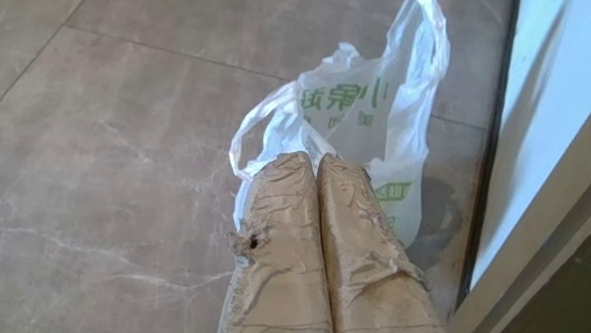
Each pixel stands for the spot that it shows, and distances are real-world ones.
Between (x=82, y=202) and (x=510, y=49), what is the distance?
0.83 metres

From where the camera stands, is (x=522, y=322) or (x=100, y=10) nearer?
(x=522, y=322)

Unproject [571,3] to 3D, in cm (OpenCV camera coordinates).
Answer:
(31.5, -18.6, 67.8)

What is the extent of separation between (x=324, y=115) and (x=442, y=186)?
0.957 ft

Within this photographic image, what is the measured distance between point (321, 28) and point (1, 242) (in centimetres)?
71.1

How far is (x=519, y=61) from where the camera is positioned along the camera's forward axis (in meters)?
0.94

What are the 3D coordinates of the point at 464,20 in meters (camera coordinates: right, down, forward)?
(0.340, -0.295, 1.192)

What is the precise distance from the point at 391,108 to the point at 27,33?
0.79m

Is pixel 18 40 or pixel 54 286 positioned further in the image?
pixel 18 40

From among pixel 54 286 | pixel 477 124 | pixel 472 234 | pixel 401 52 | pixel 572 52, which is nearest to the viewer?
pixel 572 52

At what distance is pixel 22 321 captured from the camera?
2.444 feet

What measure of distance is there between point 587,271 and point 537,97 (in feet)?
1.04

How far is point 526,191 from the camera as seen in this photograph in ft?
2.04

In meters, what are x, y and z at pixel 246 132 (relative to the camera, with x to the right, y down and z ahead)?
(-0.060, -0.039, 0.671)

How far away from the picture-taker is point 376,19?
3.862ft

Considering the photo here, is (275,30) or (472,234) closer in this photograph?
(472,234)

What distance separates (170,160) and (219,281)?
0.777ft

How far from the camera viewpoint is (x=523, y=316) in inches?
21.01

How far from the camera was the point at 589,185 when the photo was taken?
0.40m

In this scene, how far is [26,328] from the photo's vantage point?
2.423ft

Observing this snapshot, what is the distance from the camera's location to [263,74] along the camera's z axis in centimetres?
106.2

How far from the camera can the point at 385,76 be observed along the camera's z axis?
0.74 meters

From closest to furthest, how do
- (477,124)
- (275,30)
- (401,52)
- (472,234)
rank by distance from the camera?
(401,52)
(472,234)
(477,124)
(275,30)
